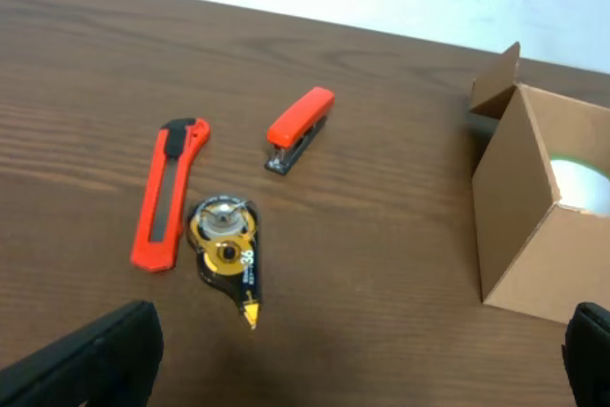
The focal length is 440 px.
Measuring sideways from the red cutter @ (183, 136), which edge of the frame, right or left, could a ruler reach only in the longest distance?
right
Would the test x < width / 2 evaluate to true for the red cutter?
yes
